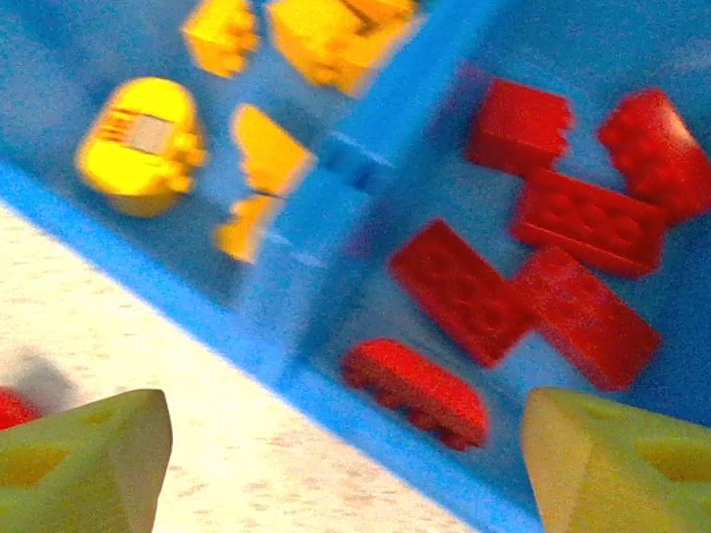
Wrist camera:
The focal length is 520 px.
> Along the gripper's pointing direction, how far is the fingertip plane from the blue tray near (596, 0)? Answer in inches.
7.3 in
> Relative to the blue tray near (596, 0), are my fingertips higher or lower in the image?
lower
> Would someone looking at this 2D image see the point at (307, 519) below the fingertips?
yes
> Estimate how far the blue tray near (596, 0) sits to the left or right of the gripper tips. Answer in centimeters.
right: 11.5 cm
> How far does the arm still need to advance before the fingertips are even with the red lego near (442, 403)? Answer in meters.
0.081 m
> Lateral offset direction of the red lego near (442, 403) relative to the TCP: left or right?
right
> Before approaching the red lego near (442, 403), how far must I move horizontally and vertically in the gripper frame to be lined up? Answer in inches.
right: 1.6 in, down: 3.1 in
